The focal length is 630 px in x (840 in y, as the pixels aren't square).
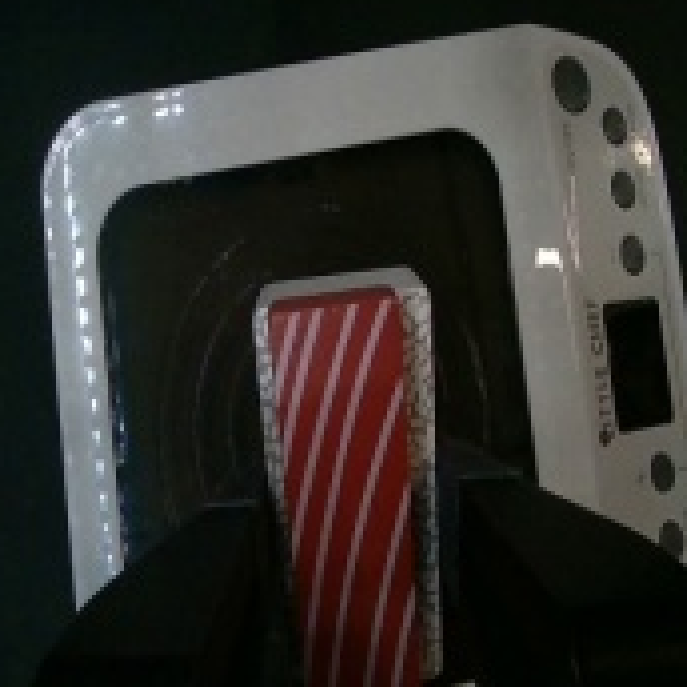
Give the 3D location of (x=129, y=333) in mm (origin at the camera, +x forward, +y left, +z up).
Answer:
(166, 57, 2)

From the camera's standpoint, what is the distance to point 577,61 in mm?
173

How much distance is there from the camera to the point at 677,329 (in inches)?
6.71

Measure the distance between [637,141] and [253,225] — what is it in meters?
0.11

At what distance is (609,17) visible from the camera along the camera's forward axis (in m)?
0.18

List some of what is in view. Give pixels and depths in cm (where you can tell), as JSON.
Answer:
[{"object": "stove", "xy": [149, 165], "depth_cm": 16.8}, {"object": "salmon sushi", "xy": [341, 501]}]

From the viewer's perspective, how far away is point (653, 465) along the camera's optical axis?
0.545ft

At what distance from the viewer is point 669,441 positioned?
0.17m

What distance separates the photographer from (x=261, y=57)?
179mm

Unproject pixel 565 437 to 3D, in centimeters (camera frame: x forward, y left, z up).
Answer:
(16.5, -5.9, -1.9)

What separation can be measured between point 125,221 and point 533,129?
11.1 cm

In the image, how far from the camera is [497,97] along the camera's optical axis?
0.17 meters

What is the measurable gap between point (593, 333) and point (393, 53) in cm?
7.8

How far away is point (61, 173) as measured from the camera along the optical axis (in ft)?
0.55

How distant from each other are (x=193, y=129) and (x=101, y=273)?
0.124ft
